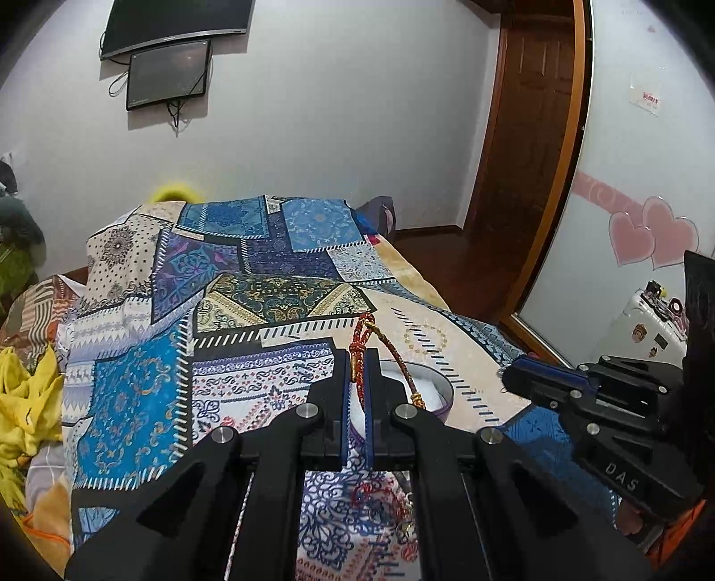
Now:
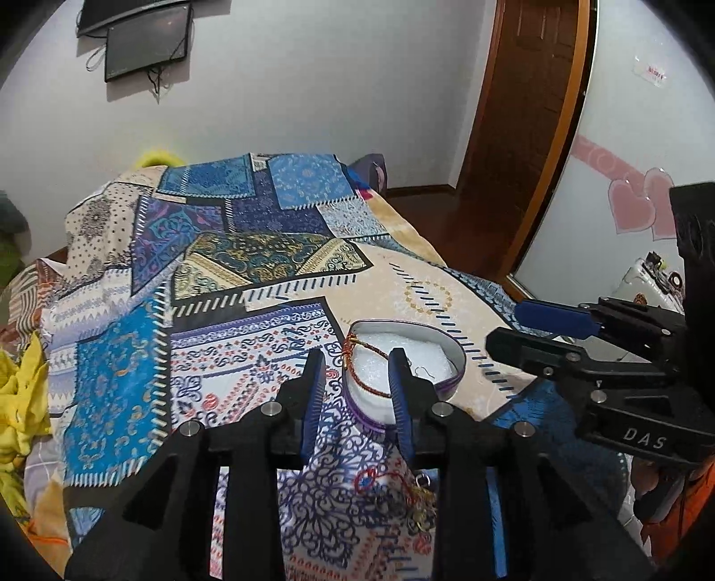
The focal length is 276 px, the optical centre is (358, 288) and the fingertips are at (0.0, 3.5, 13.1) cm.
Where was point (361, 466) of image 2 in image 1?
[358, 482]
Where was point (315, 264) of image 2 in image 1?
[324, 307]
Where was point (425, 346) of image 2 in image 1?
[419, 382]
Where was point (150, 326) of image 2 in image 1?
[174, 354]
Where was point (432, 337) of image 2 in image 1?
[426, 374]
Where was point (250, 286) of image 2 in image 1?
[265, 325]
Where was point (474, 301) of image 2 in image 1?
[467, 342]
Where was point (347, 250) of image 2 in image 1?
[353, 296]
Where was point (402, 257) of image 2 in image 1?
[404, 302]
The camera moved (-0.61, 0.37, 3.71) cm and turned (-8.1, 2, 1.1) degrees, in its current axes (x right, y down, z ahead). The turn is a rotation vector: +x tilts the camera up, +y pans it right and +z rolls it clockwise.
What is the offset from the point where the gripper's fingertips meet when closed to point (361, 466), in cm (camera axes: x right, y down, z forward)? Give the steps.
Same point in image 1: (358, 482)
Lens distortion: too large to triangulate
Depth: about 16.9 cm
Right of the camera: about 0.2 cm
Down from the camera: about 12.8 cm
From the fingertips = (right, down, depth) - fingertips = (0.2, 12.8, 16.9) - (0.0, 3.5, 13.1) = (0.2, 9.3, 3.8) cm
Between the fingers? no
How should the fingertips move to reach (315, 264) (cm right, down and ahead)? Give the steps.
Same point in image 1: (324, 307)
Lens distortion: small
Without the rotation = (324, 307) rotated by (8.1, -2, -1.1) degrees = (314, 269)
Disparity in y = 269 - 264 = 5 px, too small to triangulate
Depth: about 32.6 cm
Right of the camera = (x - centre x) * depth / focal length = (315 - 358) * 32.6 / 276 = -5.1 cm
Down from the camera = (y - centre y) * depth / focal length = (264 - 288) * 32.6 / 276 = -2.8 cm
From the fingertips = (right, down, depth) - fingertips = (-5.1, -2.8, 32.6) - (0.0, 3.5, 13.1) = (-5.1, -6.3, 19.5) cm
Between the fingers? no
